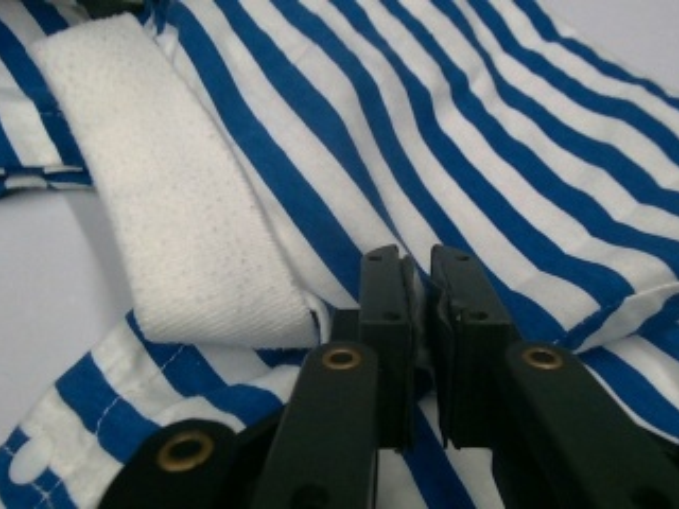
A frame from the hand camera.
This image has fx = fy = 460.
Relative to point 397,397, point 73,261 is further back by 0.056 meters.
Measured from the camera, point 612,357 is 0.097 meters away.
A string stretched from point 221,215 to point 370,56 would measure 0.093 meters.
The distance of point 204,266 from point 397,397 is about 0.048 meters.
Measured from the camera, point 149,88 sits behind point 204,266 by 0.036 meters.
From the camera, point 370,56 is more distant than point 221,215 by 0.059 meters.
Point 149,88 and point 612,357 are 0.137 meters apart.
